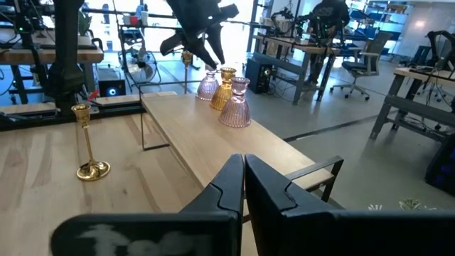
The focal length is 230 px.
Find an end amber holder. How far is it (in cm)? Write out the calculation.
Pixel: (223, 93)
Edges: (217, 110), (231, 68)
Span in pixels = √((231 − 217)² + (110 − 68)²) = 44 px
Real span ≈ 9.9 cm
Distance = focal length × real span / span in pixels = 230 × 9.9 / 44 = 51.8 cm
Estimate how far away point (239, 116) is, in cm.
47.5
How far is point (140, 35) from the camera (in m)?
3.720
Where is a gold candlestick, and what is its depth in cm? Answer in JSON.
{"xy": [94, 170], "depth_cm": 50.6}
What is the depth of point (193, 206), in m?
0.061
